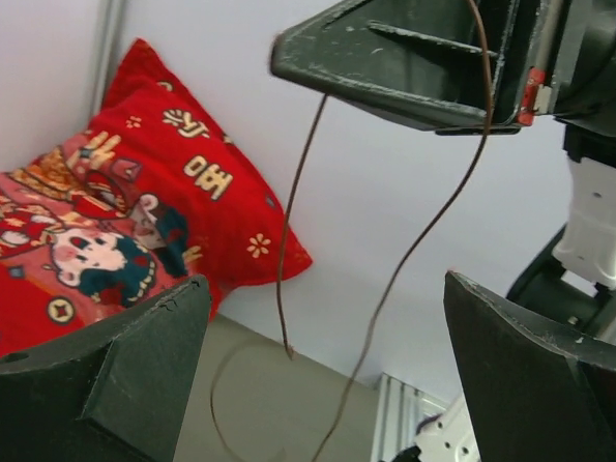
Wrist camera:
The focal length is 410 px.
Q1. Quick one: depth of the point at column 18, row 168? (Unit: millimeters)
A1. 699 mm

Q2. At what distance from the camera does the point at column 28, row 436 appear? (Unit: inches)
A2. 2.5 in

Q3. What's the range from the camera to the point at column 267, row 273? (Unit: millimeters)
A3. 752 mm

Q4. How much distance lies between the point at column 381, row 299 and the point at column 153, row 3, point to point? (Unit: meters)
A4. 0.678 m

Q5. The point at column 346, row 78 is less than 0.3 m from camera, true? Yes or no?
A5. yes

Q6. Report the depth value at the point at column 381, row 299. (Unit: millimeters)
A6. 780 mm

